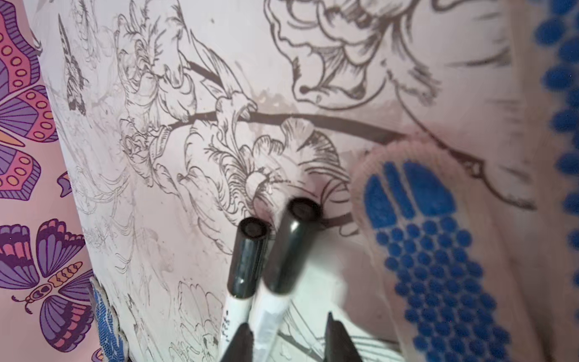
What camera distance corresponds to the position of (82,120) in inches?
10.74

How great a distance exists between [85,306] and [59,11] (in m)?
0.55

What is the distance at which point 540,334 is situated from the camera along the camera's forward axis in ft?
0.20

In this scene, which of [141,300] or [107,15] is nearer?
[107,15]

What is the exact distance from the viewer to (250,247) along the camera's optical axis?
0.11 m

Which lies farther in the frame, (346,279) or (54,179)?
(54,179)

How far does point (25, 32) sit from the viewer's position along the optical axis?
0.38 metres

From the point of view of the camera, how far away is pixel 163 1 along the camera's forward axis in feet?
0.42

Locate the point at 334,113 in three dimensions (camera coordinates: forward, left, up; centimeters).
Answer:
(8.4, -1.3, 1.9)

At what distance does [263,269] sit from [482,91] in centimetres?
9.7

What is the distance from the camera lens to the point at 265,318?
0.387 ft

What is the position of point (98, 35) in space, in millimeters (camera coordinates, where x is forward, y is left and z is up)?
(191, 130, 92)

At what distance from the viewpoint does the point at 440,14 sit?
6.0 cm

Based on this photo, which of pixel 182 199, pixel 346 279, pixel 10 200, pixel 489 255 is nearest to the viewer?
pixel 489 255

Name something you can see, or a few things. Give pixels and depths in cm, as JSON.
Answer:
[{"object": "blue-dotted glove", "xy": [438, 258], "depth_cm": 6.9}]

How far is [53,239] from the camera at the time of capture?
489 mm

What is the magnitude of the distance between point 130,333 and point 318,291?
1.260 feet

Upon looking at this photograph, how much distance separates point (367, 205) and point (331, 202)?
0.053ft
